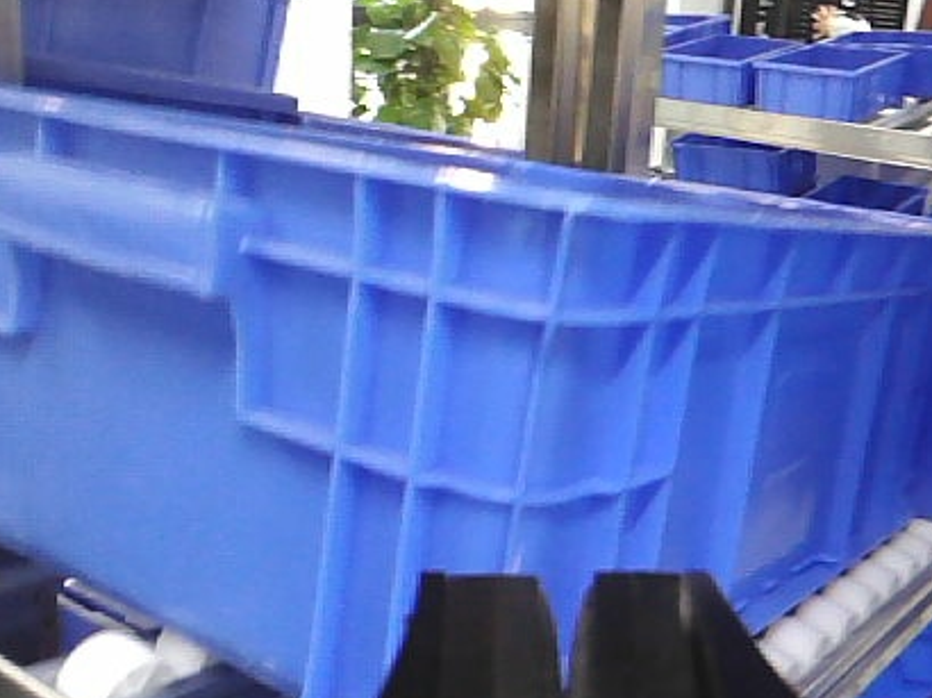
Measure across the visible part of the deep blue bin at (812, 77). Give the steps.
Physical span ~ 37.5 cm
Edge pixels: (754, 70), (901, 89)
Span in pixels = sqrt((901 - 754)**2 + (89 - 70)**2) = 148 px
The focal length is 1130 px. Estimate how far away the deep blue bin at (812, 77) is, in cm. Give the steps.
Depth = focal length * physical span / span in pixels = 1130 * 37.5 / 148 = 286.3 cm
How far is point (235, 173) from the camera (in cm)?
32.9
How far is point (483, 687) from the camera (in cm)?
9.5
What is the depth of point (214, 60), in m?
1.282
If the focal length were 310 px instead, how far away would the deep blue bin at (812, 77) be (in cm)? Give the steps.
Depth = focal length * physical span / span in pixels = 310 * 37.5 / 148 = 78.5 cm
